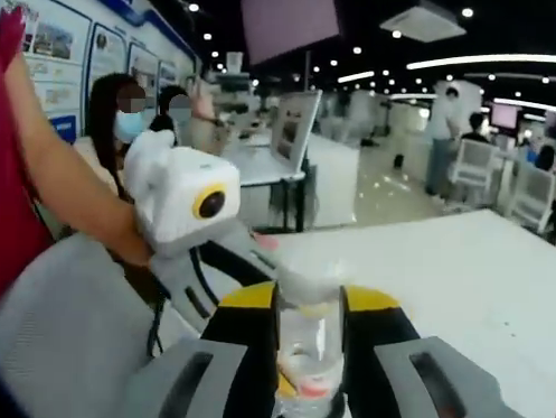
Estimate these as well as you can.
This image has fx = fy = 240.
**Question:** Give me the depth of the spot at 484,82. Reply in plain English.
**Answer:** The range from the camera to the spot at 484,82 is 2.88 meters.

**Question:** Is the spot at 154,70 farther from the camera than the spot at 313,20, or is it the other way around? Reply in plain English.
**Answer:** Measured from the camera, the farther of the spot at 154,70 and the spot at 313,20 is the spot at 154,70.

**Question:** Figure out whether the spot at 471,176 or the spot at 200,316 is nearer the camera. Reply in plain English.
**Answer:** Out of the spot at 200,316 and the spot at 471,176, closest to the camera is the spot at 200,316.

**Question:** Length of the straight line joining the spot at 154,70 and the spot at 258,204? Reply in plain English.
**Answer:** The straight-line distance between the spot at 154,70 and the spot at 258,204 is 2.47 meters.

